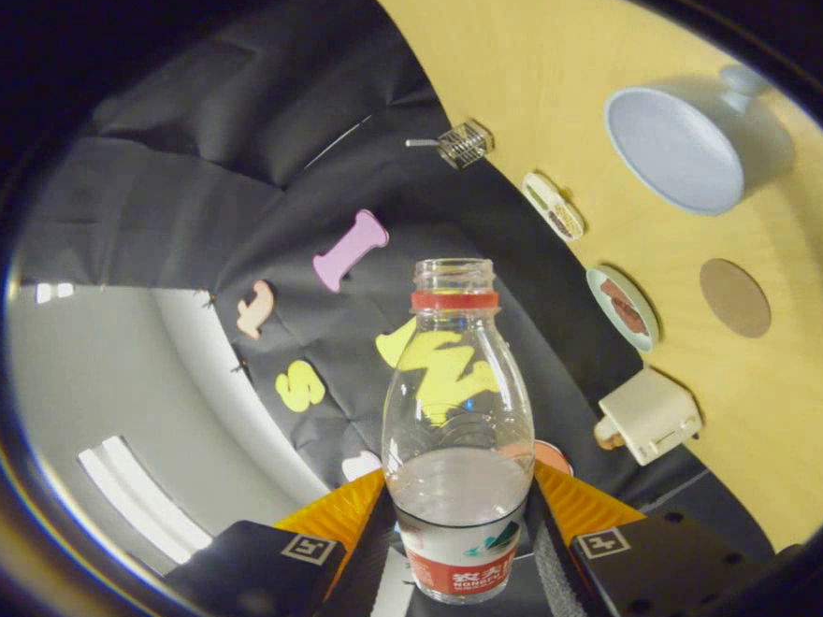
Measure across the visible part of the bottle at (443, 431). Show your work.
Physical size: about 5.5 cm
Edges: (382, 431), (532, 431)
Size in the image = 532 - 382 = 150 px
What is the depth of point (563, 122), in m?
0.239
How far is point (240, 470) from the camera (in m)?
1.117
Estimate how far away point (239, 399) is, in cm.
126.9
